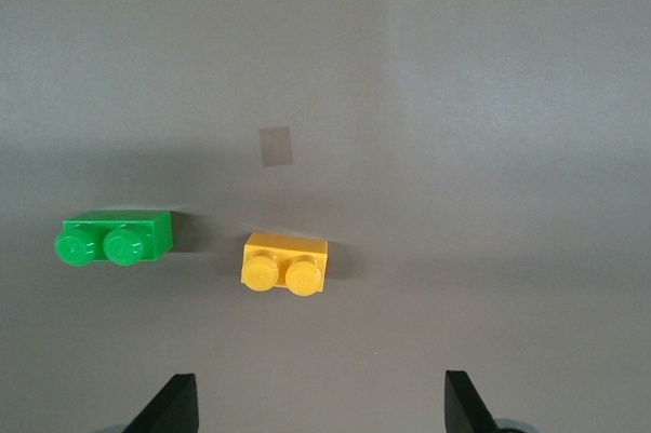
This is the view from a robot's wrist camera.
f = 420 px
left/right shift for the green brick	14.1 cm to the left
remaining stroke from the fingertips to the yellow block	14.7 cm
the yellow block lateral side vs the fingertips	left
